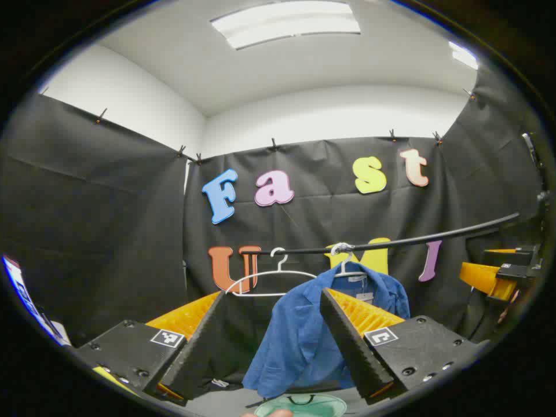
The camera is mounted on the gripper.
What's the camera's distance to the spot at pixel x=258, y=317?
about 79.6 centimeters
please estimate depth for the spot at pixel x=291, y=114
about 182.2 centimeters
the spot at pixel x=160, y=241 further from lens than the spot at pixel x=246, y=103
no
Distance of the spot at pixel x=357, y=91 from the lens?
about 156.9 centimeters
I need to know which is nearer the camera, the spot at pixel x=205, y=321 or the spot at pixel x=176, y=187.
the spot at pixel x=205, y=321
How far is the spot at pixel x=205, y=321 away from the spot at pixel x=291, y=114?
about 216.1 centimeters
